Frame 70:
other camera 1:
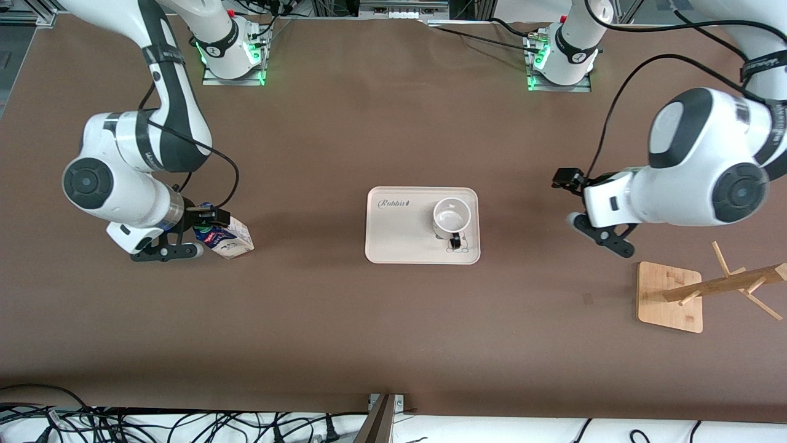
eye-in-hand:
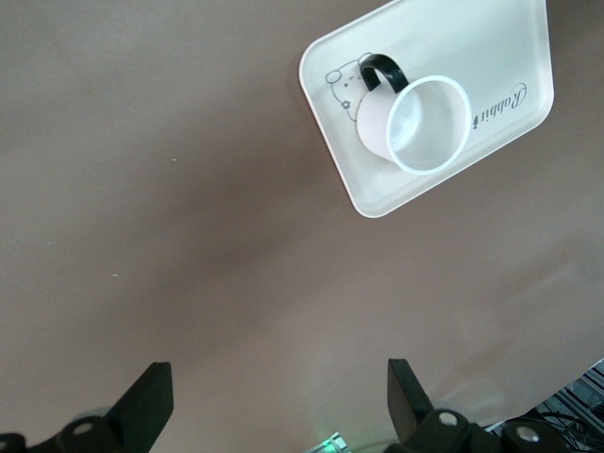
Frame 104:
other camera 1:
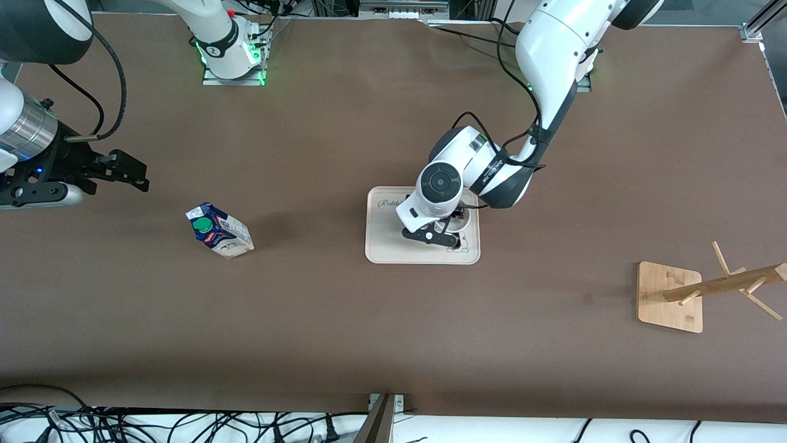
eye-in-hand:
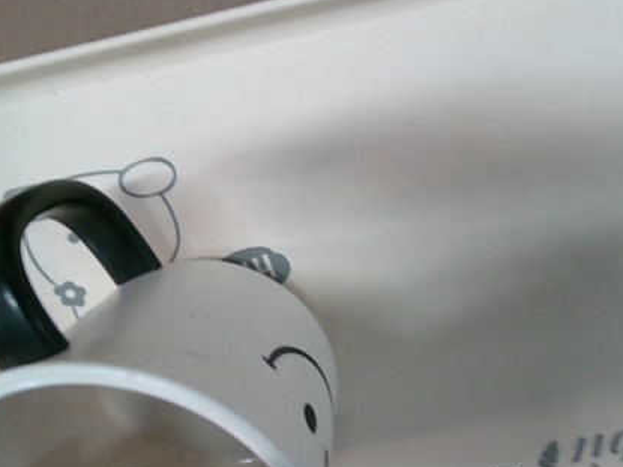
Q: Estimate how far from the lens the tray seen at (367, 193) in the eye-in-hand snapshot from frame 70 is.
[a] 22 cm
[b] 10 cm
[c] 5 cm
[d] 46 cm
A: d
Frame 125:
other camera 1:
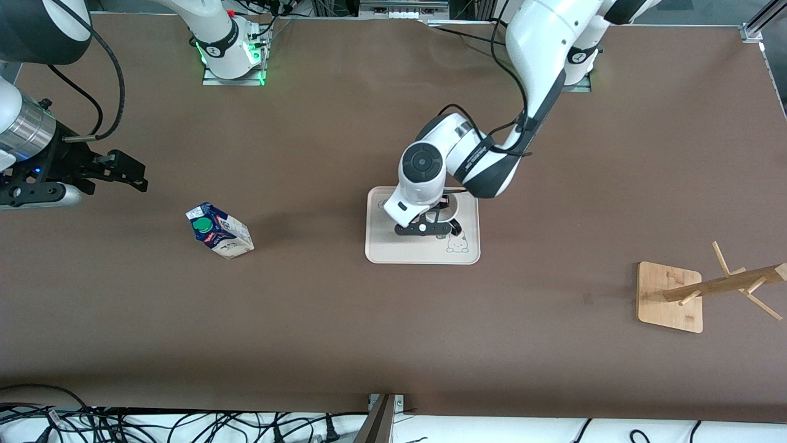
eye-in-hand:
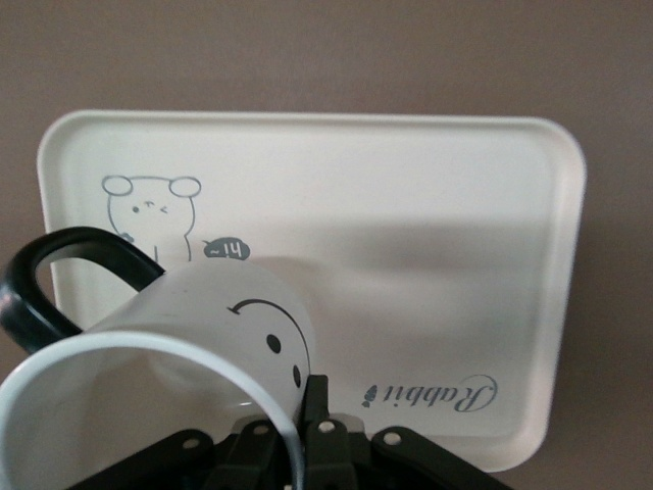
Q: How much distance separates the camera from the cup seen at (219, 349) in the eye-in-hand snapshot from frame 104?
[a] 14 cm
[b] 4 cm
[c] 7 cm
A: a
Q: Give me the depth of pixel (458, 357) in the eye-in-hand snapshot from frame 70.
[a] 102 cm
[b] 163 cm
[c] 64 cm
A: c
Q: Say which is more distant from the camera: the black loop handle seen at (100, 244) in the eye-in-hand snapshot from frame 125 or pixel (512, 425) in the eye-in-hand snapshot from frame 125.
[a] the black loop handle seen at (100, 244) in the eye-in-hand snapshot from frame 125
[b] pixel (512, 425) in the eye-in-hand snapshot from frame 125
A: b
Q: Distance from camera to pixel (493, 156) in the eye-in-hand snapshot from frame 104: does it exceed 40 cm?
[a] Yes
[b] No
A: b
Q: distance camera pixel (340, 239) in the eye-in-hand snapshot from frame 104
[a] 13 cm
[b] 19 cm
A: b
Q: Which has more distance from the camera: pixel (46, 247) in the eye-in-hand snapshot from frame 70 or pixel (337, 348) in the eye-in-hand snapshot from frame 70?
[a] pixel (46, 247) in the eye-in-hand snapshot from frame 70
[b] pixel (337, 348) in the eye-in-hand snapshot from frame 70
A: b
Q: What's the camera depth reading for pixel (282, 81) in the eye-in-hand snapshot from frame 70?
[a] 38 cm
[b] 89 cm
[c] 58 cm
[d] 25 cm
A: a
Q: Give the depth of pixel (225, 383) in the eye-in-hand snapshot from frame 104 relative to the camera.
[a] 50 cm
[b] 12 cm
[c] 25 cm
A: b
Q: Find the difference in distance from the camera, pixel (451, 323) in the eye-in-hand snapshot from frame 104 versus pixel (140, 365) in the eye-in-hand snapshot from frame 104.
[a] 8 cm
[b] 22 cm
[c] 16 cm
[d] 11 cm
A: a
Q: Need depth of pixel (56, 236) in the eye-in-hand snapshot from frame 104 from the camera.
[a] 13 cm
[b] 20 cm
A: b
